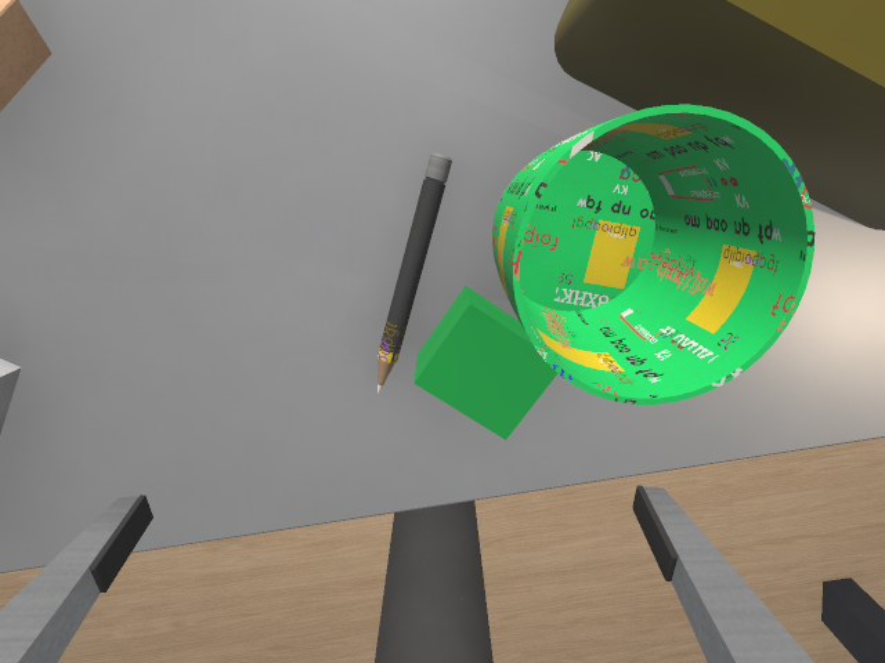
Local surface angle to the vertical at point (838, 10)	90°
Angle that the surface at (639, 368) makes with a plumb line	1°
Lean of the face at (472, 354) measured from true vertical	90°
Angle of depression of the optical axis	74°
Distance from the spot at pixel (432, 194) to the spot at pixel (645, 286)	3 in
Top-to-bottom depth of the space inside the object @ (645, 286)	3 in
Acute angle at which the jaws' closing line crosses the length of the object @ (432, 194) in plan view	73°
